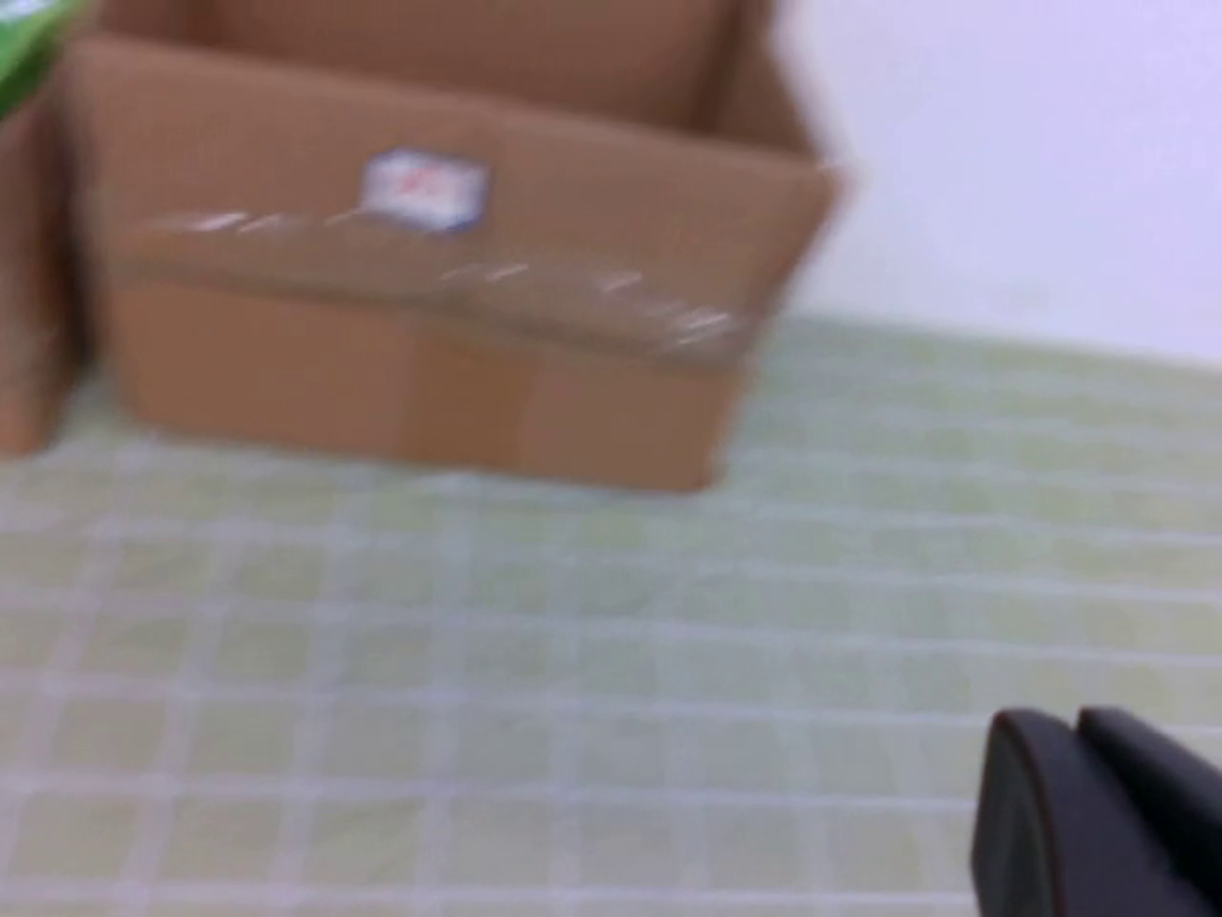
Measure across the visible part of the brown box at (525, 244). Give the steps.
True span ≈ 28.2 cm
Edges: (96, 244), (808, 244)
Apparent span = 808 − 96 = 712 px
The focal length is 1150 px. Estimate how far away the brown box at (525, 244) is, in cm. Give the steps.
Distance = focal length × true span / apparent span = 1150 × 28.2 / 712 = 45.5 cm
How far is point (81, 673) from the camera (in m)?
0.45
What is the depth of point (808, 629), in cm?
53.4
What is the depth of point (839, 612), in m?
0.55
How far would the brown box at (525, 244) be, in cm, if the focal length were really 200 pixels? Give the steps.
Distance = focal length × true span / apparent span = 200 × 28.2 / 712 = 7.9 cm
